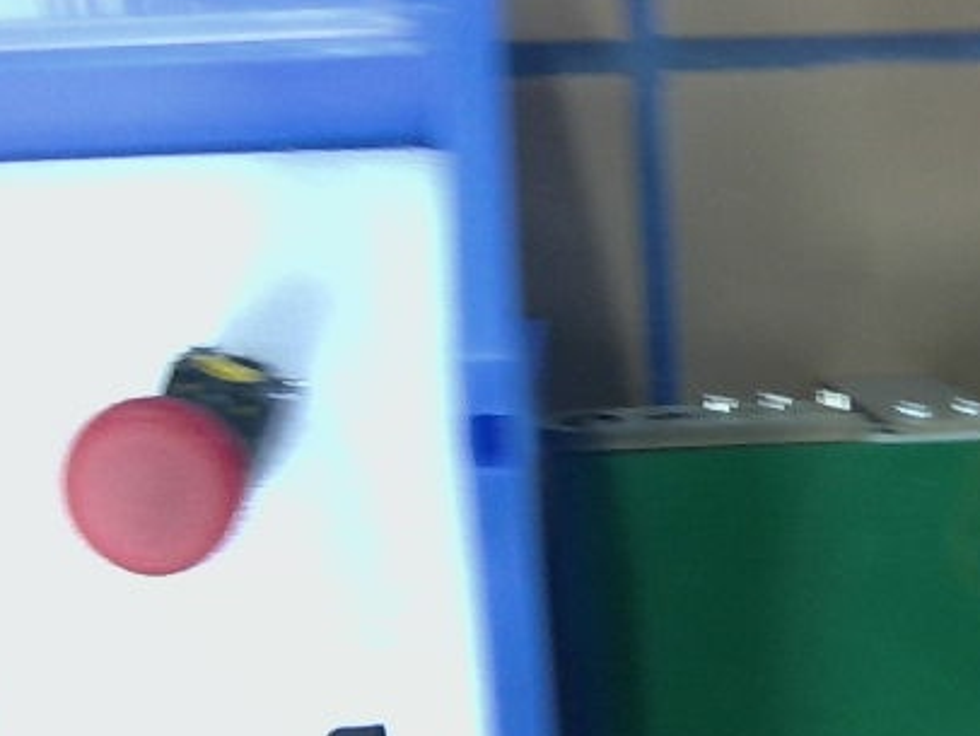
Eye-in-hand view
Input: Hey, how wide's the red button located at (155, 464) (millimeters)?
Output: 35
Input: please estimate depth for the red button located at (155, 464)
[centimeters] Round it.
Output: 23
